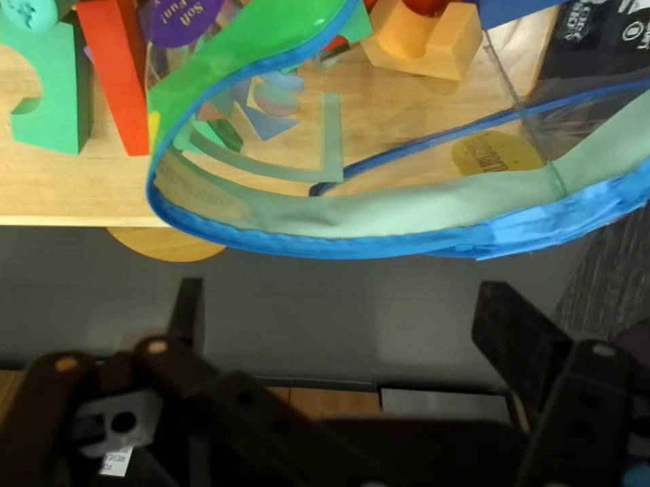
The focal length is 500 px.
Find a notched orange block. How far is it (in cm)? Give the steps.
Position in the image: (449, 40)
Edge pixels: (372, 26), (479, 45)
Size in pixels = sqrt((479 - 372)^2 + (45 - 26)^2) = 109 px
Physical size ≈ 7.5 cm
Distance from the camera = focal length * physical size / size in pixels = 500 * 7.5 / 109 = 34.4 cm
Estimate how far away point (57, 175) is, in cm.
62.2
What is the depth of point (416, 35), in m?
0.364
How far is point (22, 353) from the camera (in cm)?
265.7
